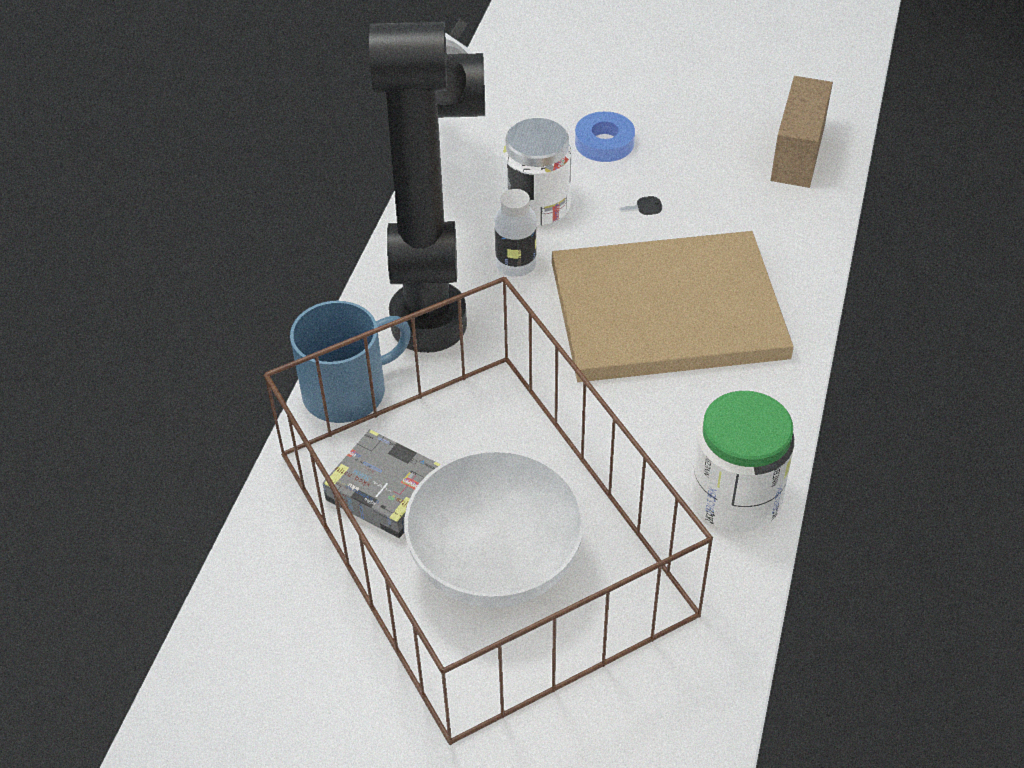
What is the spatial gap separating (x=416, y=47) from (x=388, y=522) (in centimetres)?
42.7

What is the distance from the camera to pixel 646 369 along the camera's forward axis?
1.443m

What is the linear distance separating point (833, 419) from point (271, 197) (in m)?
1.064

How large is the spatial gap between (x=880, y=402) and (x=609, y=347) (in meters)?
0.907

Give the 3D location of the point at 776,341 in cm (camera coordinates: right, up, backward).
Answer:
(26.8, 4.3, -145.0)

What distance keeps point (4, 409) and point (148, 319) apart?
273mm

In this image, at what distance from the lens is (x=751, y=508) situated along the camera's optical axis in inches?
50.70

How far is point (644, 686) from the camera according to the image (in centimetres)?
121.8

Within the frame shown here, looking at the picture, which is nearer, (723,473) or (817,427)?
(723,473)

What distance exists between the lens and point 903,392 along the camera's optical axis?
2.231 metres

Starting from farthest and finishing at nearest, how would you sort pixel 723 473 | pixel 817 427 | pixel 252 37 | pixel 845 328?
pixel 252 37
pixel 845 328
pixel 817 427
pixel 723 473

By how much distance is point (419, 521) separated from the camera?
4.227 feet

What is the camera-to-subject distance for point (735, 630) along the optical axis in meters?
1.252

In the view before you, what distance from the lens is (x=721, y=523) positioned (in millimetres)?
1312

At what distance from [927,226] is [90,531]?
58.07 inches

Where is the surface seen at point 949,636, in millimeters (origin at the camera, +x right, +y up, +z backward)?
(595, -343, -1943)

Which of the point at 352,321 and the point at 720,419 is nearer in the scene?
the point at 720,419

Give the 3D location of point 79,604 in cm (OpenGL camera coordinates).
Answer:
(-60.4, -30.8, -199.9)

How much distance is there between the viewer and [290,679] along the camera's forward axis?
1.227m

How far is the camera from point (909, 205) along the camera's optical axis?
251.5 cm

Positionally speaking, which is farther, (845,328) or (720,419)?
(845,328)

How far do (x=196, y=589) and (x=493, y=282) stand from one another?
39.7cm

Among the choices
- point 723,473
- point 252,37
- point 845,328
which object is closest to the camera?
point 723,473
